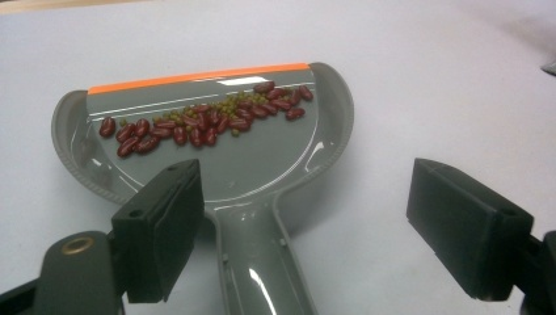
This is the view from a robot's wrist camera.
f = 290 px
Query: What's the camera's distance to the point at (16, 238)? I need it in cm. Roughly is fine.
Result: 14 cm
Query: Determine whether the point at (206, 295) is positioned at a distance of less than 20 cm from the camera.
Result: yes
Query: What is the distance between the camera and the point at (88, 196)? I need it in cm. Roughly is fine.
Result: 16 cm
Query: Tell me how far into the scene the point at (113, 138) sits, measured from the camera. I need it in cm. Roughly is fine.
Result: 18 cm
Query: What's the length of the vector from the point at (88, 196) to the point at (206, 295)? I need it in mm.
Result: 89 mm
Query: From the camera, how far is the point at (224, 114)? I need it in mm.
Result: 202 mm
